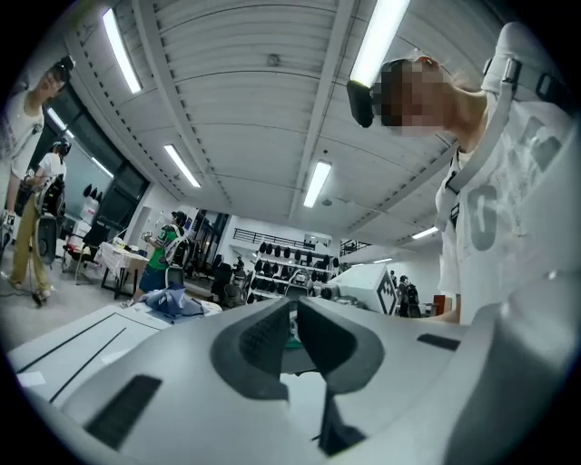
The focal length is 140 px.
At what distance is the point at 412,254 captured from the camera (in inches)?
161.51

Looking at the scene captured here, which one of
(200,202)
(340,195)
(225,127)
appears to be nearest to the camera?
(225,127)

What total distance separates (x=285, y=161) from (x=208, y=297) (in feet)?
11.59

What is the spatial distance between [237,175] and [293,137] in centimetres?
154.4

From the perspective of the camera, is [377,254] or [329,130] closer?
[329,130]

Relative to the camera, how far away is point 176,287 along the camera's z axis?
74.6 centimetres

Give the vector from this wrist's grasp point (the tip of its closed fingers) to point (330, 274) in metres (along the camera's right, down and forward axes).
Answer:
(0.940, 0.968, 3.014)

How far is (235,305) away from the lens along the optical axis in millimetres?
2795

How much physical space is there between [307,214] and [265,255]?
1642mm

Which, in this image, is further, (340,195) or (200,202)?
(200,202)

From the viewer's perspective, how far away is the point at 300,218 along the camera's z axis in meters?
4.16

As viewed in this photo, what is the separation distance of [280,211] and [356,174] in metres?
2.34

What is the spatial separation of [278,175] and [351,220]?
237.5 cm

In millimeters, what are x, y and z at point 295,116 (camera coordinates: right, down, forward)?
(53, -1444, 1413)

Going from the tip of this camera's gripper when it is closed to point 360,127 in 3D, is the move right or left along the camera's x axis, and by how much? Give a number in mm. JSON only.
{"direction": "right", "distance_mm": 863}

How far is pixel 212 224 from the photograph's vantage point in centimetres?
490.0

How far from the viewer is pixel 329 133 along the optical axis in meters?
1.55

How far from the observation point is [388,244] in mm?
4160

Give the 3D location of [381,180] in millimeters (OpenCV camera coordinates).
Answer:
(1597, -917, 2079)

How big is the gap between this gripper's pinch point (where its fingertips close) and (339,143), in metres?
2.12

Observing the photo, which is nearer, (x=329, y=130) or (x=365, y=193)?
(x=329, y=130)

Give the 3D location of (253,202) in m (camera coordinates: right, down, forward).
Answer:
(-1.055, -0.822, 3.737)

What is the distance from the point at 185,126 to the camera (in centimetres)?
147.1

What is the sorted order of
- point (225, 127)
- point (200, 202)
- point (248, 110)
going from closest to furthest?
point (248, 110) → point (225, 127) → point (200, 202)

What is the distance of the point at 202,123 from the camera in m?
1.54

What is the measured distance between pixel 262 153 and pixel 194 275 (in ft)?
15.96

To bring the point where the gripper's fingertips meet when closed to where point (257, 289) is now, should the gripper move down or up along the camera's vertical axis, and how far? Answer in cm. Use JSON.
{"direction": "down", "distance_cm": 120.9}
